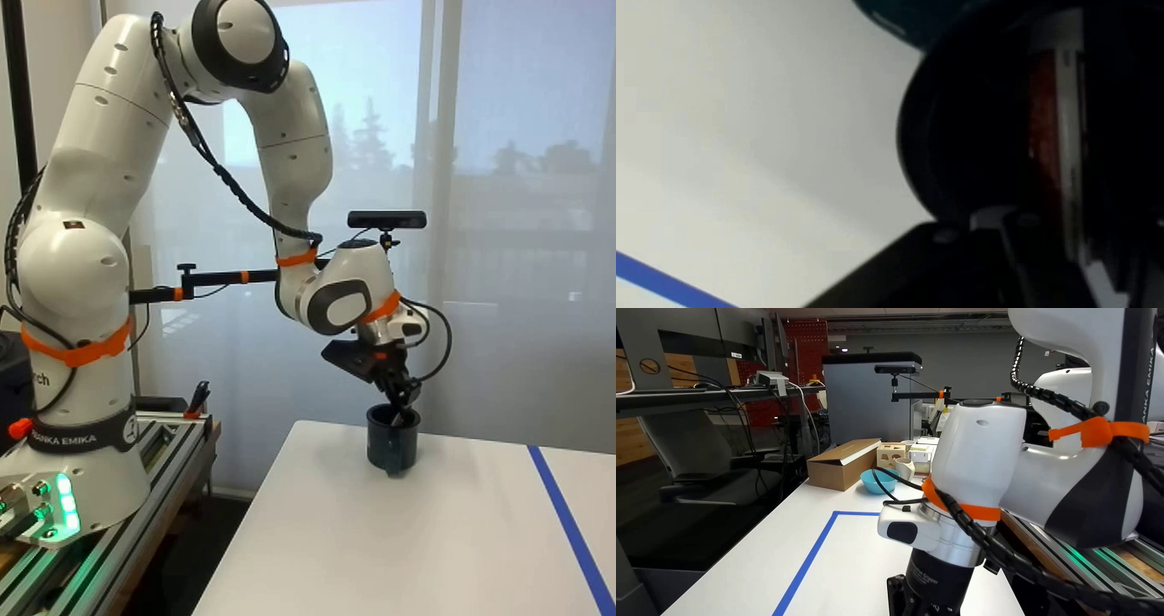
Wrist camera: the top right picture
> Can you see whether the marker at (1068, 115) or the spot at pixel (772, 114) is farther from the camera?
The spot at pixel (772, 114) is more distant.
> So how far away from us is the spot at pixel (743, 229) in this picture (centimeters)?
That's 34.2 centimeters.
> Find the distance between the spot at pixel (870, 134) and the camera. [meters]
It's roughly 0.285 meters from the lens.
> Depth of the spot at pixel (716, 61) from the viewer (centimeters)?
About 26.5 centimeters.
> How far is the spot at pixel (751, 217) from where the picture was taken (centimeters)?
Somewhere near 33.4 centimeters.
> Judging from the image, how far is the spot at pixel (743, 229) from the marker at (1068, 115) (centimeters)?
Around 23.5 centimeters.
